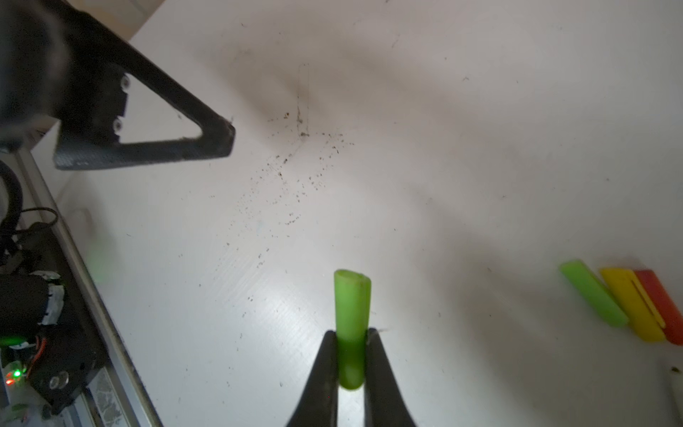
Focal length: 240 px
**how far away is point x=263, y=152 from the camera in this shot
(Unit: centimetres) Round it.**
roughly 25 cm

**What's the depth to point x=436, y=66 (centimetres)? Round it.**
roughly 23 cm

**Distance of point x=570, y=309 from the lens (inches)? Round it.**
roughly 6 in

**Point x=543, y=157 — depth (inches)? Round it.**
roughly 7 in

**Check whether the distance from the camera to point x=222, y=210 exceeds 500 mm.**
no

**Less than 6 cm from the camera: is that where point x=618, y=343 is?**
no

